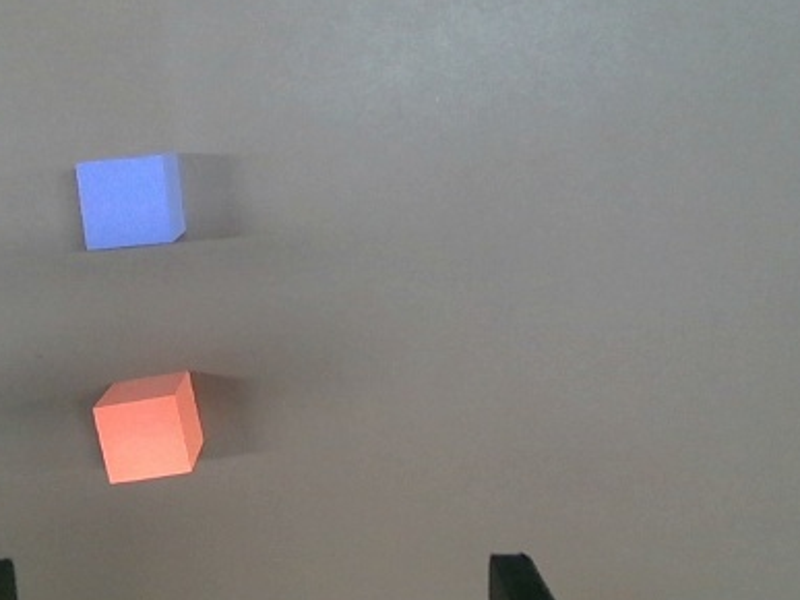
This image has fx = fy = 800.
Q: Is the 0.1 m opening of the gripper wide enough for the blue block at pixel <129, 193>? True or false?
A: true
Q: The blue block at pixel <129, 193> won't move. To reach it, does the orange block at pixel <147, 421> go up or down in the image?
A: up
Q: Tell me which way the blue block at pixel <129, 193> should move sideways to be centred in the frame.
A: right
